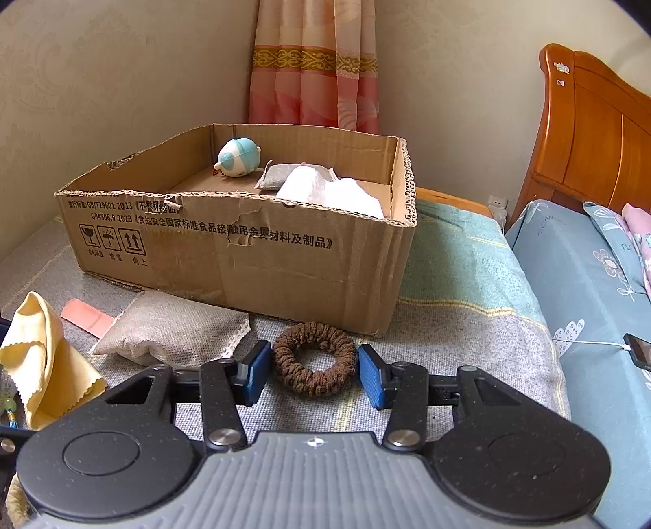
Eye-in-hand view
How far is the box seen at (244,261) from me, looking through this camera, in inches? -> 6.1
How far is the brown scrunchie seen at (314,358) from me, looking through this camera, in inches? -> 6.3
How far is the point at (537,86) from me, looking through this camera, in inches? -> 27.9
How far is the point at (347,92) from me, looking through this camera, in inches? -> 26.5
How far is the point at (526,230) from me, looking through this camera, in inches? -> 31.4
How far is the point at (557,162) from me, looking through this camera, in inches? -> 27.8
